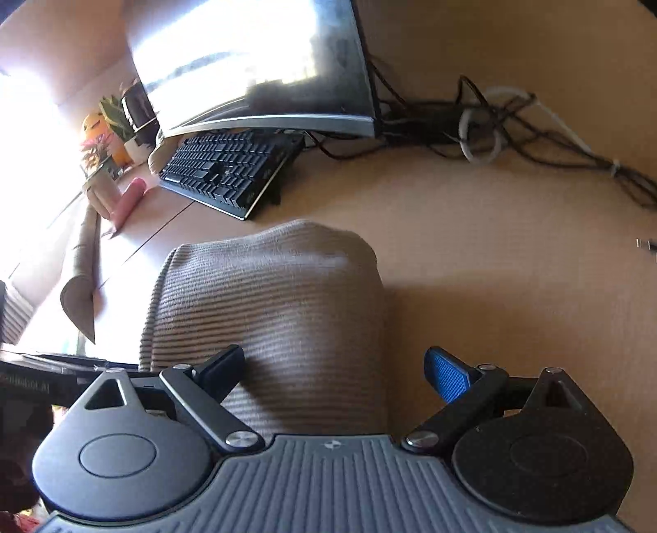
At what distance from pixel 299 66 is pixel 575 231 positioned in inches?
11.00

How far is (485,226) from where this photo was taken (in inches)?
9.35

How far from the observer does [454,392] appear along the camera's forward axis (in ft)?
0.319

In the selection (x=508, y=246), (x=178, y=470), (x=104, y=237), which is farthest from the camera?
(x=104, y=237)

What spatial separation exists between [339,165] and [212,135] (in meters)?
0.294

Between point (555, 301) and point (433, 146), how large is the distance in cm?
24.5

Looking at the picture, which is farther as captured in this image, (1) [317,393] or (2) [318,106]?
(2) [318,106]

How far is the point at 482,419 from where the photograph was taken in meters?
0.067

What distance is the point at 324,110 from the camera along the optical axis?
0.242m

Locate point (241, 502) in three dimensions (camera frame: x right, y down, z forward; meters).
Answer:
(-0.016, 0.038, 0.039)

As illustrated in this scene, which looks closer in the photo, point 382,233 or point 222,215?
point 382,233

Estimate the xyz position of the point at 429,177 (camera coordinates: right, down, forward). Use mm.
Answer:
(99, -106, 303)

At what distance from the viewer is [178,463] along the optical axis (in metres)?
0.046

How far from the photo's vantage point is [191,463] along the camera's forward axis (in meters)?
0.047

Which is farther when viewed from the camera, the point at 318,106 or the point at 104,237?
the point at 104,237

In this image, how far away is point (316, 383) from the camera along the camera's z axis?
0.125m

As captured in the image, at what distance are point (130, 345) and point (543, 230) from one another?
0.445 m

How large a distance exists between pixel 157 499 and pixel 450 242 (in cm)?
25.0

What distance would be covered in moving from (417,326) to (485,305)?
5.1 centimetres

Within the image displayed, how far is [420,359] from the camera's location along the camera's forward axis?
190 millimetres

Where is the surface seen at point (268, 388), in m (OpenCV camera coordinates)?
(-0.030, 0.049, 0.125)

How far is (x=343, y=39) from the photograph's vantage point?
0.175 meters

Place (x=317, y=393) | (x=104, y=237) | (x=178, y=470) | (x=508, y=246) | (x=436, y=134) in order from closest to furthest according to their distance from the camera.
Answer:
(x=178, y=470)
(x=317, y=393)
(x=508, y=246)
(x=436, y=134)
(x=104, y=237)
